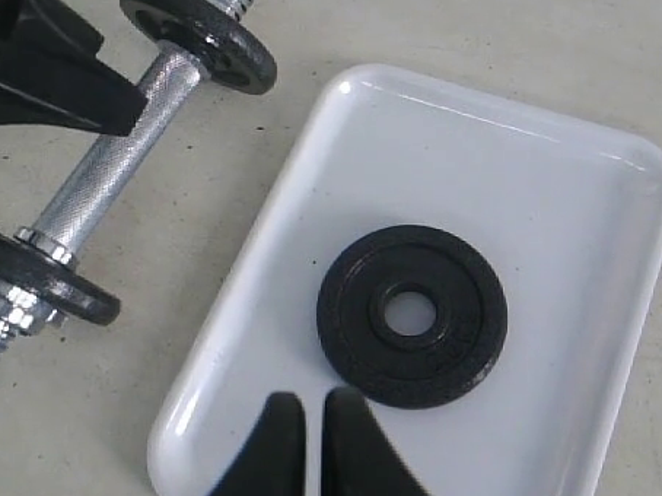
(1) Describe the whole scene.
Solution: A white tray with rounded corners lies on a pale, speckled surface, holding a round black weight plate with a hole in its center. To its left is a dumbbell with a textured metal bar and black plates. Dark gripper parts show at the bottom edge, and another dark object reaches in at the upper left.
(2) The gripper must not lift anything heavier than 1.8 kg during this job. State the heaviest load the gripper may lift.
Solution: 1.8 kg
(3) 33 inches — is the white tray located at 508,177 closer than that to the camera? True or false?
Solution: True.
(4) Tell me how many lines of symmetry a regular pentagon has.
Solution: A regular pentagon has five lines of symmetry.
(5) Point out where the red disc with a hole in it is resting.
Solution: The disc is black, not red; it rests in the tray.
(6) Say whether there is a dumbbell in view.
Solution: Yes, there is.
